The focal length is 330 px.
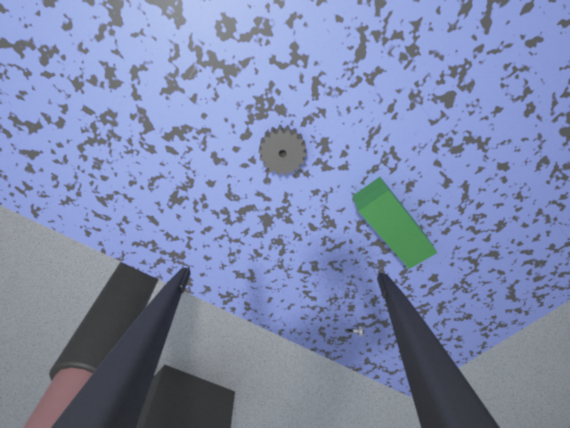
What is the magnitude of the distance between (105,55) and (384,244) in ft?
1.143

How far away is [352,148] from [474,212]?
16.8 cm

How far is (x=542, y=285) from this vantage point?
1.433ft

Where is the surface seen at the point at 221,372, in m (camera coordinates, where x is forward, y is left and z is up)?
(1.712, 0.334, -0.829)

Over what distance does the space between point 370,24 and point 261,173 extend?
0.168 m

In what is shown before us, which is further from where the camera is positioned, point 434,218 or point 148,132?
point 434,218

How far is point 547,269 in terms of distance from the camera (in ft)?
1.385

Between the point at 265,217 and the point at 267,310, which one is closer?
the point at 265,217

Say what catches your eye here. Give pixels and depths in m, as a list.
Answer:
- block [394, 223]: 0.342 m
- bolt [356, 330]: 0.468 m
- gear [279, 143]: 0.312 m

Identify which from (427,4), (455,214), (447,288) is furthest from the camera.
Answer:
(447,288)

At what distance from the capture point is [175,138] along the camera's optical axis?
0.327 meters

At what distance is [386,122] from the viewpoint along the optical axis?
320 mm

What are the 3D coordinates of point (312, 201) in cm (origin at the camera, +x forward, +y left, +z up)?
(36.6, -3.0, 1.3)

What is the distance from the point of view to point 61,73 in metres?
0.294

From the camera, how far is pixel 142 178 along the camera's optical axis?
1.146 ft

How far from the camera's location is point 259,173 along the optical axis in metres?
0.347

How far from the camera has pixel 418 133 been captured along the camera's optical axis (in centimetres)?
32.6

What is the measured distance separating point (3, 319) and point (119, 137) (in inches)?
67.21
